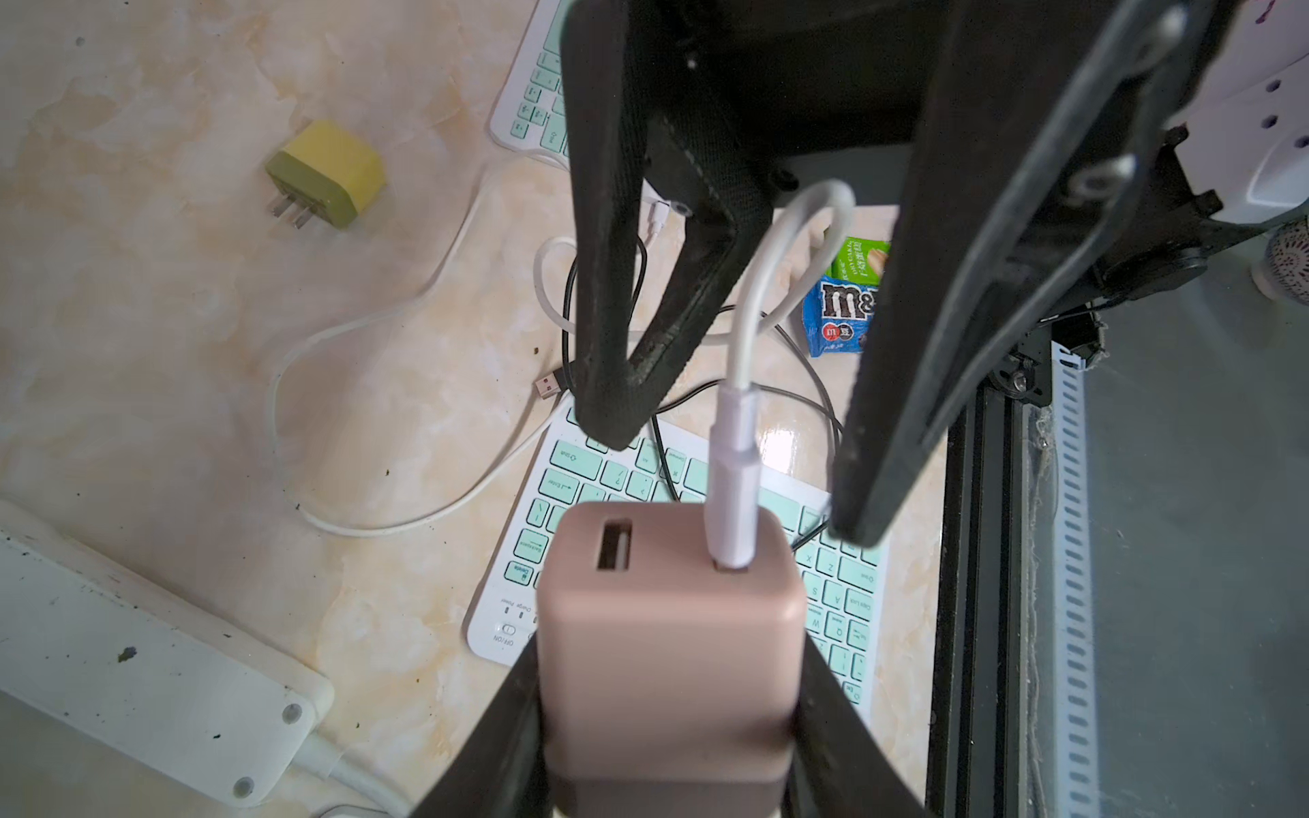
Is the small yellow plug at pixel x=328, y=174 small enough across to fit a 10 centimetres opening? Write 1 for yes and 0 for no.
1
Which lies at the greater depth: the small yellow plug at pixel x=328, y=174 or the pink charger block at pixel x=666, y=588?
The small yellow plug.
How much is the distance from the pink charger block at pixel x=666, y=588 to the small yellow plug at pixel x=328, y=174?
31.1 centimetres.
